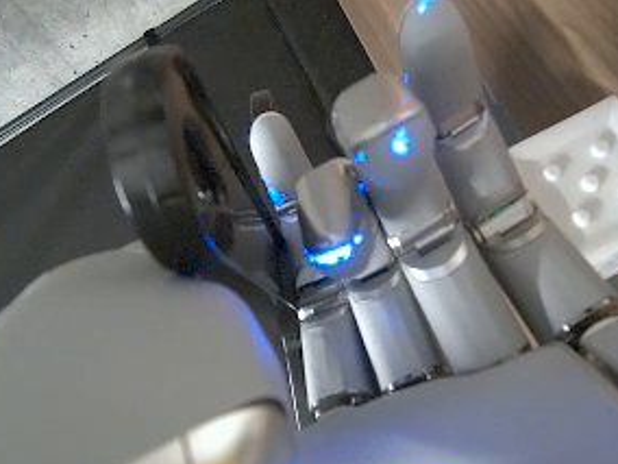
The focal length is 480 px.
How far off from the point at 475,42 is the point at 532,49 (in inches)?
2.96

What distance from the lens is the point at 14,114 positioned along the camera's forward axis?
42.67 inches

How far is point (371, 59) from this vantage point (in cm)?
71.8

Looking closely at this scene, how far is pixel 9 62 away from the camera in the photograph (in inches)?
39.20

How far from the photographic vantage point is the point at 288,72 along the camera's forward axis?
799 mm

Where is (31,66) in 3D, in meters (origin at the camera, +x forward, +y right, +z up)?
(1.014, -0.539, 0.294)

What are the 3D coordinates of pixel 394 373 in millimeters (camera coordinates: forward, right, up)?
(98, 18, -27)

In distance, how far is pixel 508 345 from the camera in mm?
87

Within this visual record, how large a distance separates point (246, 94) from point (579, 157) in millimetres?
676

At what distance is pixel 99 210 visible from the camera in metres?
0.820

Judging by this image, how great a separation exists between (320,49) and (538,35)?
0.597 m

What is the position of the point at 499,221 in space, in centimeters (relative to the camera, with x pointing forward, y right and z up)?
(10.2, 4.1, 0.2)

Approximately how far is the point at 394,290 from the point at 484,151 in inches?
1.34

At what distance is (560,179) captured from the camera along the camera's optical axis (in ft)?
0.626

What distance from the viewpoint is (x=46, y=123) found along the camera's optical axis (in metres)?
0.987

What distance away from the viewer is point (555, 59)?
231mm

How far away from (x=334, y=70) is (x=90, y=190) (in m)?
0.448

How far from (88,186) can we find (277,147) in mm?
807
